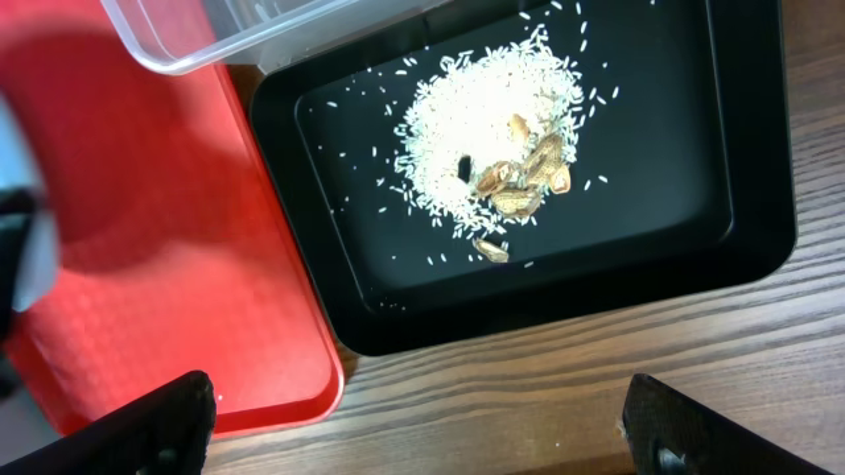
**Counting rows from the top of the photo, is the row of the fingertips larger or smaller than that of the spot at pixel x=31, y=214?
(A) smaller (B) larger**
B

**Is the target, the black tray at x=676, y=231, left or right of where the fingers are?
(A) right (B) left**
A

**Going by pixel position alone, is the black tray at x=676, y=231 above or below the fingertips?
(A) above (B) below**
A

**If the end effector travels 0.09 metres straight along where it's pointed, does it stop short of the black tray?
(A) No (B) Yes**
B

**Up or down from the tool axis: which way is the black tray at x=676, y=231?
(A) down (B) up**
A

